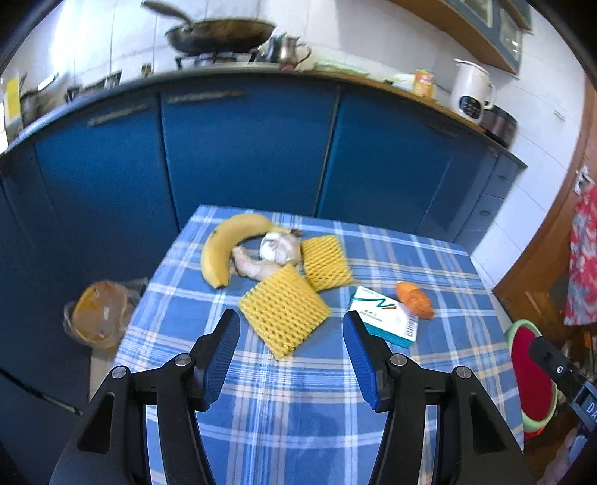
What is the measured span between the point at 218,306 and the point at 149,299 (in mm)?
93

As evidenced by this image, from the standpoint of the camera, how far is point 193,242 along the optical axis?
1.076 ft

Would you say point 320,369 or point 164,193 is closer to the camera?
point 320,369

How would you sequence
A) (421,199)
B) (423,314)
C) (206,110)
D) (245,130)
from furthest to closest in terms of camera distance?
(421,199)
(245,130)
(206,110)
(423,314)

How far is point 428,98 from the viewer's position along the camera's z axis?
0.555 metres

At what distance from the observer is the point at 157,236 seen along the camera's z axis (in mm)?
539

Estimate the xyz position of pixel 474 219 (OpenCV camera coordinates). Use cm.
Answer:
(95.7, -18.6, 92.9)

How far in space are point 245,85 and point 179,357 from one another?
0.471m

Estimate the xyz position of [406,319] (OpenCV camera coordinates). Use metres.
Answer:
(0.138, 0.078, 0.247)

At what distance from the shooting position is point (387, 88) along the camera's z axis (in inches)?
15.91

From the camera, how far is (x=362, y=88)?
0.407 metres

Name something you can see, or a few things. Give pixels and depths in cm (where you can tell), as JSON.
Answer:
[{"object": "wok", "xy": [220, 36]}, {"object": "small carton", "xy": [384, 317], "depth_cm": 24.7}, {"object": "table", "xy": [298, 410], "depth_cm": 18.3}]

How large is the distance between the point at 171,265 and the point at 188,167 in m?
0.271

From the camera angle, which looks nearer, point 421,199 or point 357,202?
point 357,202

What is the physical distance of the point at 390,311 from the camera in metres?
0.254

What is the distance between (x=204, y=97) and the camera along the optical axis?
1.132 ft

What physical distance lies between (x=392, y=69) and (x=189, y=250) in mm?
1185

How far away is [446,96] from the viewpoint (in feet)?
2.818
